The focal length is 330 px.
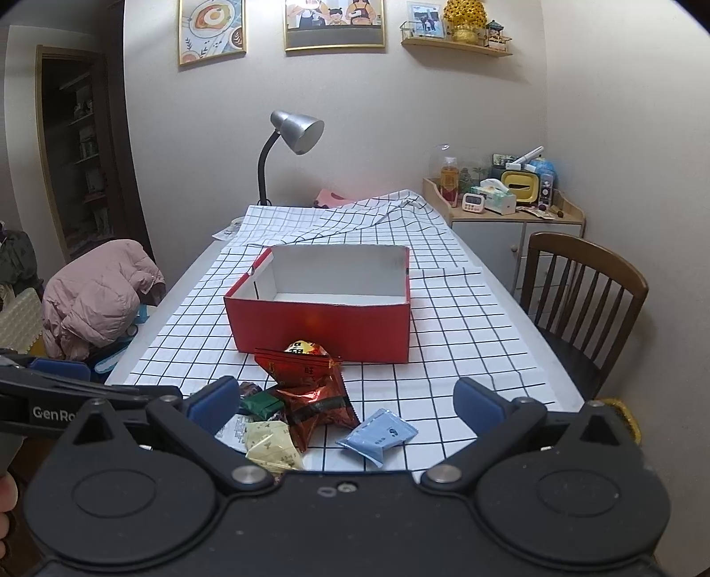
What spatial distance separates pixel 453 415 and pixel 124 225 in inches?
123.85

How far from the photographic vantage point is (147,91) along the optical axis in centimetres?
101.7

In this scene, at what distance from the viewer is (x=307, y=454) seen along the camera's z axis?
1.200 ft

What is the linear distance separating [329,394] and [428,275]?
1.444 feet

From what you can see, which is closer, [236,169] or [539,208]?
[539,208]

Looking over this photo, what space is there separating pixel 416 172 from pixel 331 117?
16.43 inches

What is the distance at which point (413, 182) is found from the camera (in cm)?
130.6

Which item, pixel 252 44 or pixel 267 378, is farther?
pixel 252 44

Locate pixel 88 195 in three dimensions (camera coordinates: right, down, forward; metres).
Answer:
(-2.725, -1.118, 2.534)

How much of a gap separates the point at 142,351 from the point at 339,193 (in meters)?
1.02

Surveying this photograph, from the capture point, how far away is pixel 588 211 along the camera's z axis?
1.02 m

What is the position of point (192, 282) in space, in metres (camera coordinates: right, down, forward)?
(-0.403, -0.052, 0.788)

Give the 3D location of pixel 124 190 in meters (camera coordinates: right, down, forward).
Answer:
(-1.958, -0.983, 2.285)

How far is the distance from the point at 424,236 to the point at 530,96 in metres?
0.93

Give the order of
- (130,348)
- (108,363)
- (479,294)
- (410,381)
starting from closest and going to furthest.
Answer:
1. (410,381)
2. (130,348)
3. (479,294)
4. (108,363)

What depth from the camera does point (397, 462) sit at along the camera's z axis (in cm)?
35.1

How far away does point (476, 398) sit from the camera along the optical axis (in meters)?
0.11

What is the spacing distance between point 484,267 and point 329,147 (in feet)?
2.69

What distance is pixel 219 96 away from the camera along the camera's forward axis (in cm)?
107.9

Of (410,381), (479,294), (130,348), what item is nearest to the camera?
(410,381)

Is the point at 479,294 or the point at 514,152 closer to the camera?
the point at 479,294

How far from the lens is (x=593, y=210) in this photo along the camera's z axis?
3.249 feet

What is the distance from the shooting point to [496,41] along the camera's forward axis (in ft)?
2.97
